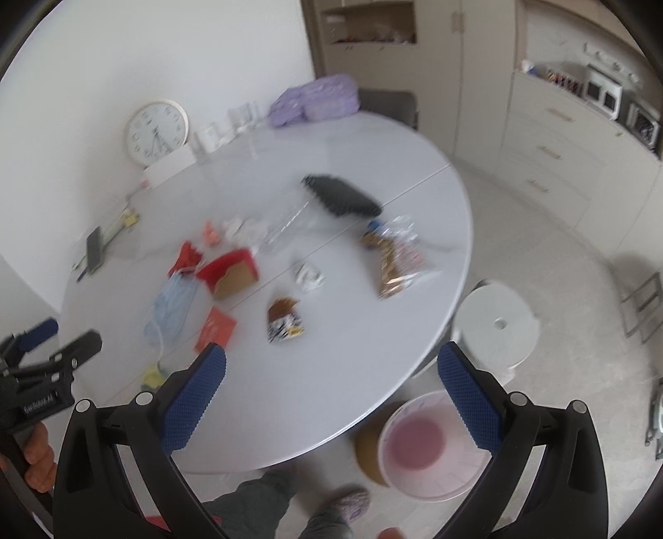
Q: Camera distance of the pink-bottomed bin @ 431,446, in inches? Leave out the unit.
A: 21.6
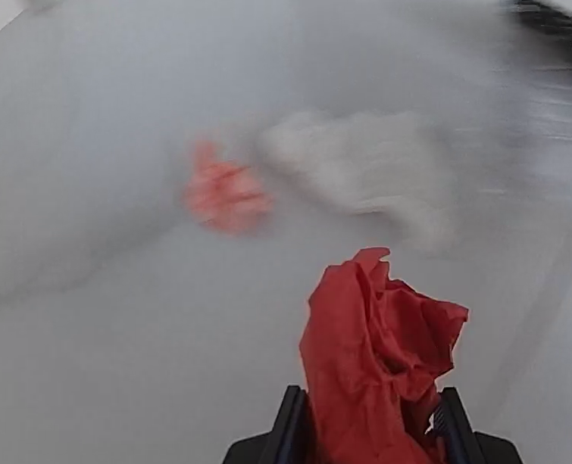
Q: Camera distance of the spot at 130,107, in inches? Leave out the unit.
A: 13.4
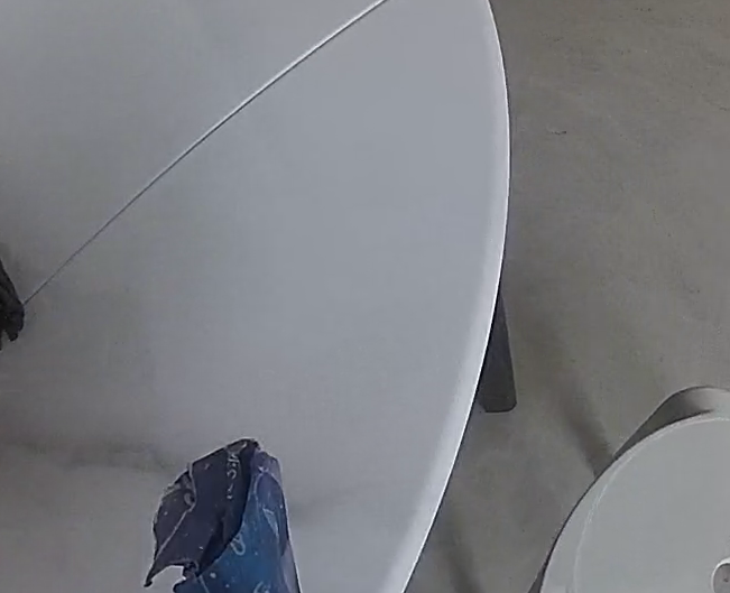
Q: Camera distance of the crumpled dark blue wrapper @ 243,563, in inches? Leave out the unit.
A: 3.7
